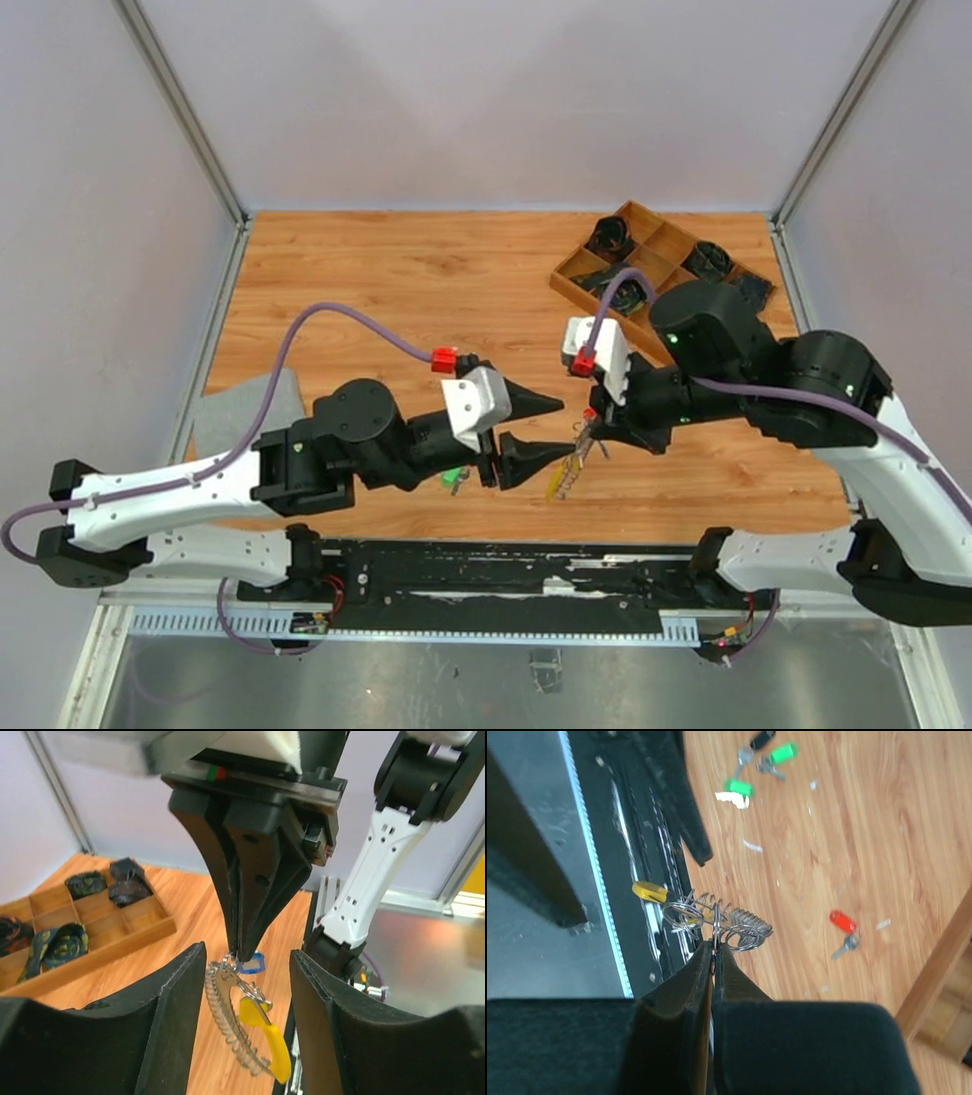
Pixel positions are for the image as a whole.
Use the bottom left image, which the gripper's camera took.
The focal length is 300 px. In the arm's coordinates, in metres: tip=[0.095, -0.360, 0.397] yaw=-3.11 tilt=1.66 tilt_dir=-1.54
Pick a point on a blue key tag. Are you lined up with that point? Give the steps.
Blue key tag: pixel (255, 962)
Going straight down, the gripper lands at: (249, 1020)
Gap right in the image ≈ 0.004 m
Gap up in the image ≈ 0.038 m
Image right, in the arm's axes = (cos(yaw), sin(yaw)) = (cos(-3.11), sin(-3.11)) = (-1.000, -0.032)
Image up, in the arm's axes = (-sin(yaw), cos(yaw)) = (0.032, -1.000)
Move = gap right · image right + gap up · image up = 0.004 · (-1.000, -0.032) + 0.038 · (0.032, -1.000) = (-0.003, -0.038) m
Target = tip + move = (0.095, -0.360) + (-0.003, -0.038) = (0.092, -0.398) m
Distance to move = √((-0.003)² + (-0.038)²) = 0.038 m
Lined up (within 0.02 m)? 0.038 ≥ 0.02, so no
